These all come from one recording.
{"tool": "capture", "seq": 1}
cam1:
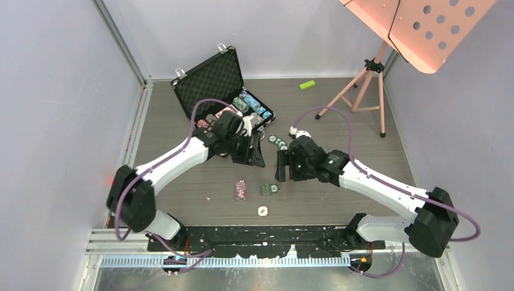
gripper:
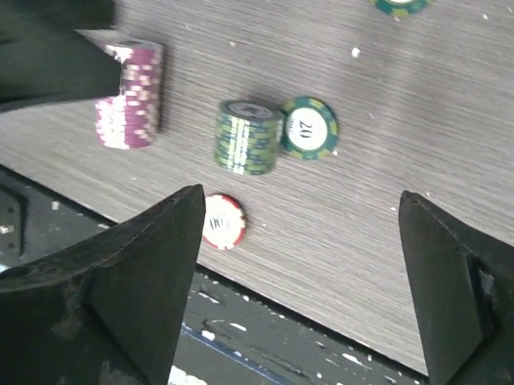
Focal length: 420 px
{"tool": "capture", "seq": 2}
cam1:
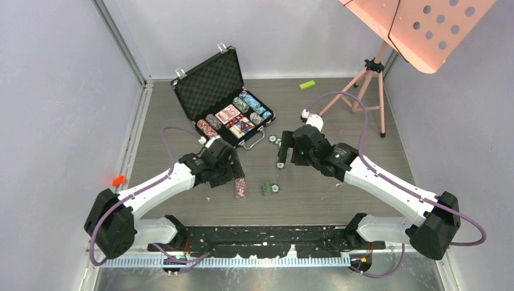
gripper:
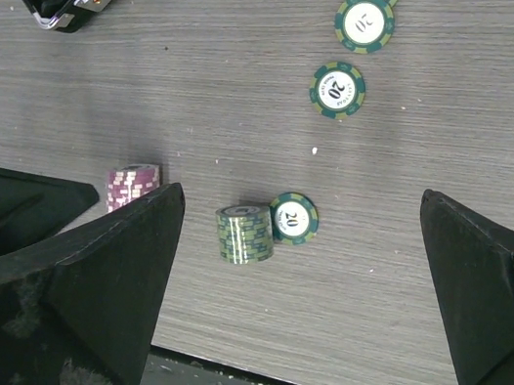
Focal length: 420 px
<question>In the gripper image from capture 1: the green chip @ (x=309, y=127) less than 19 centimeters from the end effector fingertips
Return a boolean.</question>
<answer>True</answer>
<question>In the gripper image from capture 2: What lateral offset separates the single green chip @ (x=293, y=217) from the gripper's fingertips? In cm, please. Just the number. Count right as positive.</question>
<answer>-0.8</answer>
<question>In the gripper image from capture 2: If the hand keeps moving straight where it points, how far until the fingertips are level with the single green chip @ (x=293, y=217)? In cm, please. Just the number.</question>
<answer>8.3</answer>
